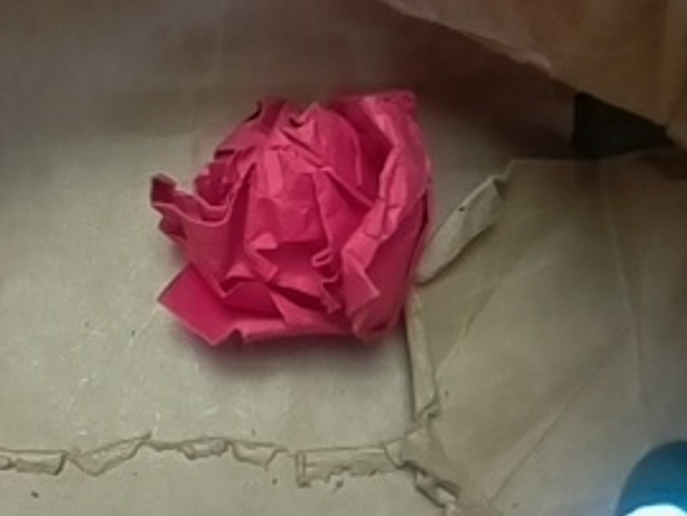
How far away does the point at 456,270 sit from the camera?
0.622 ft

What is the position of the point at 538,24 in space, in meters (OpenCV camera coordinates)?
(0.033, -0.040, 0.146)

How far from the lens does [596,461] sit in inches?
7.50

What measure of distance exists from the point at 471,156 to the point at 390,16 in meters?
0.04

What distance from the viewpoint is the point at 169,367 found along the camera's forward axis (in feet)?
0.61

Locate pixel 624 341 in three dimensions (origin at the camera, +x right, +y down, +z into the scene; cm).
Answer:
(6.3, 1.9, 19.6)

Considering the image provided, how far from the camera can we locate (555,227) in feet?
0.65

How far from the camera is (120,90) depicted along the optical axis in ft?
0.64

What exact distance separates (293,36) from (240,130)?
0.03m

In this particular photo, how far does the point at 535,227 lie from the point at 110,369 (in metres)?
0.10

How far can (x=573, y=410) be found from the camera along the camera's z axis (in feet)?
0.63

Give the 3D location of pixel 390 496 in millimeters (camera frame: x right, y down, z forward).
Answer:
(10, 52, 185)

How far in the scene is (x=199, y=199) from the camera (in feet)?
0.55

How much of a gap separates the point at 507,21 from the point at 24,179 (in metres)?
0.11

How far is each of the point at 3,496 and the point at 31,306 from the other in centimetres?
4.2

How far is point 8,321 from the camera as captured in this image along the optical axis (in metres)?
0.18

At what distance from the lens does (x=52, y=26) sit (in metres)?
0.18

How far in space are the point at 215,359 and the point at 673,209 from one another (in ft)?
0.35
